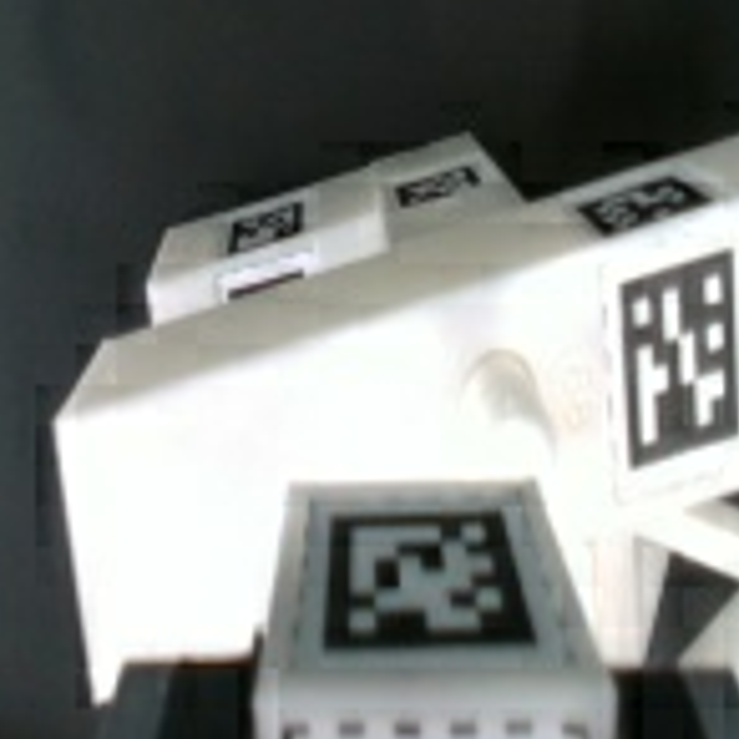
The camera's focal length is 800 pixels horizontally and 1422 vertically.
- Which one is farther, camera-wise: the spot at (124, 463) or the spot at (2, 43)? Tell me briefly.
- It's the spot at (2, 43).
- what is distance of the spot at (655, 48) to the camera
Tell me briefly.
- About 23.2cm.
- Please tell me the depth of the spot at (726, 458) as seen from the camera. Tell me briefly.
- That's 14.3cm.
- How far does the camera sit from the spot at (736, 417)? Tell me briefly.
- Its depth is about 14.2cm.
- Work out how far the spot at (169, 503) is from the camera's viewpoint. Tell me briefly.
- Estimated at 13.9cm.
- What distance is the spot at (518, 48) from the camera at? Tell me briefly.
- I'd say 23.0cm.
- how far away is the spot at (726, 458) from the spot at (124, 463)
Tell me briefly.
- The distance is about 10.6cm.
